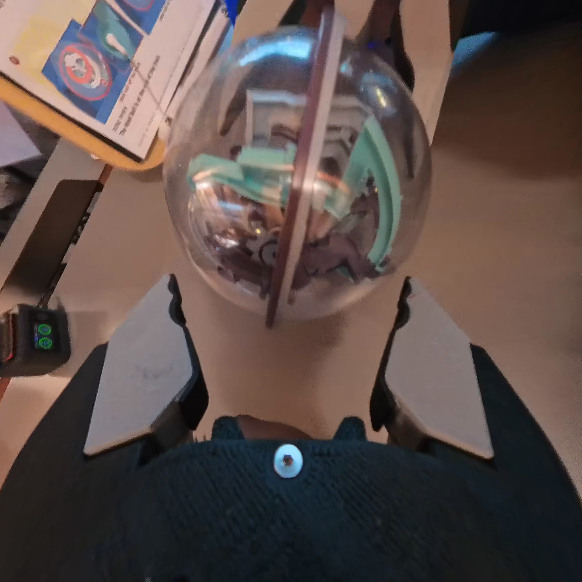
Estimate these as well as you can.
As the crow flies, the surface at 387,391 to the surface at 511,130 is 311mm.
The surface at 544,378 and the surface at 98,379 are 264mm apart.
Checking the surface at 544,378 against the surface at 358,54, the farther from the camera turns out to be the surface at 544,378.
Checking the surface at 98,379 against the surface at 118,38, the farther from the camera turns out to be the surface at 118,38.
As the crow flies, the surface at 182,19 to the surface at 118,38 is 93mm.
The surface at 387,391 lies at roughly 68mm from the camera.
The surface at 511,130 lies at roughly 236mm from the camera.
